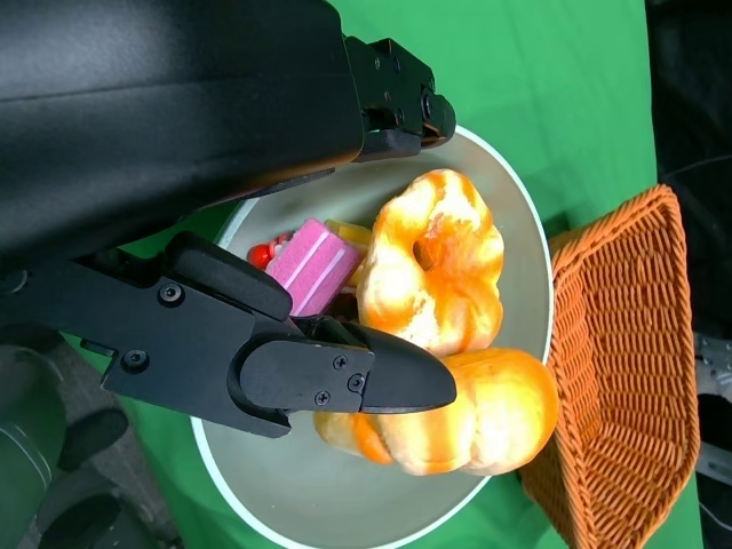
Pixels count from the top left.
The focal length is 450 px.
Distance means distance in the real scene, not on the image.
Point 374,50 from point 620,159, distance?
40.3 cm
Is point 589,470 more in the foreground than point 374,50?
No
Distance of point 508,283 from the lens?
27.7 cm
